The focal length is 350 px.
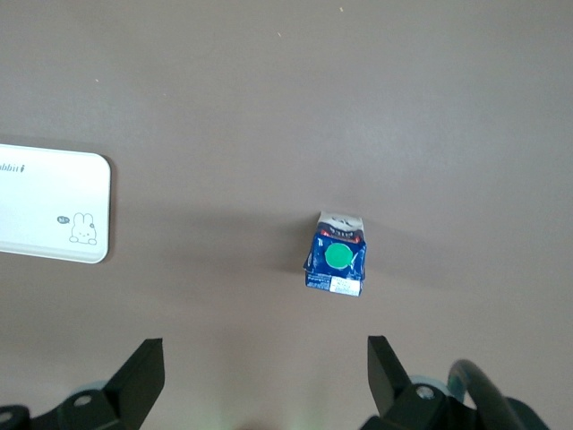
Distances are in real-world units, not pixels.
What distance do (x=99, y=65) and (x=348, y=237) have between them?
1.874 feet

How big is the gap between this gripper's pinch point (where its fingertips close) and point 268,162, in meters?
0.504

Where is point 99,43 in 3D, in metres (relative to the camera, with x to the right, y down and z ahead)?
(-0.357, -0.327, 0.648)

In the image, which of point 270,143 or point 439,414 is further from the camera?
point 270,143

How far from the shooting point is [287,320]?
675mm

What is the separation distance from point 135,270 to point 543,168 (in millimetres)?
779

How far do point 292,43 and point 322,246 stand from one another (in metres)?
0.380

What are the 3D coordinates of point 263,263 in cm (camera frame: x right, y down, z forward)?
(-4.8, 9.1, 66.6)

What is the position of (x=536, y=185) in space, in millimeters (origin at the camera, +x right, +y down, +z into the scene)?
(431, -53, 596)

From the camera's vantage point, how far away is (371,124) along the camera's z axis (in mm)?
613

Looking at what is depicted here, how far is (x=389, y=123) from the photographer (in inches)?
24.01

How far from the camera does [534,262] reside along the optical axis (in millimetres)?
612

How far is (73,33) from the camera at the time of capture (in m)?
0.652

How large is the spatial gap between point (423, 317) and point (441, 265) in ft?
0.341

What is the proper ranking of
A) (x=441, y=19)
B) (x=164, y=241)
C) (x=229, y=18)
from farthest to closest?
(x=164, y=241) → (x=229, y=18) → (x=441, y=19)

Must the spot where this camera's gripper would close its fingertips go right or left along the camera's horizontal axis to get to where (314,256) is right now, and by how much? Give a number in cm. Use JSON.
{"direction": "right", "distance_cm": 4.6}

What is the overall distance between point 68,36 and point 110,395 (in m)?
0.764

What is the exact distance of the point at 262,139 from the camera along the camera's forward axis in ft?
2.090

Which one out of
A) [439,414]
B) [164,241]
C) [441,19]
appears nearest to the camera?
[439,414]

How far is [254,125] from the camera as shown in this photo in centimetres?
63.6

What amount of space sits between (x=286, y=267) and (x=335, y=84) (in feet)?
1.133

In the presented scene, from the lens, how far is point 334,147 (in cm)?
62.5

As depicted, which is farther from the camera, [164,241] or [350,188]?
[164,241]

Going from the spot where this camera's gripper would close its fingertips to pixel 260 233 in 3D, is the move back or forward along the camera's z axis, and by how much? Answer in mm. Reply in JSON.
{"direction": "forward", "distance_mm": 496}

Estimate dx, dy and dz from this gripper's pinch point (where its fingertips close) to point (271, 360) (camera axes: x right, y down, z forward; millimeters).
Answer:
(-23, 228, 525)

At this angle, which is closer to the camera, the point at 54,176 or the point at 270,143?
the point at 270,143

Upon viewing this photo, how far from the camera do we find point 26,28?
2.166ft
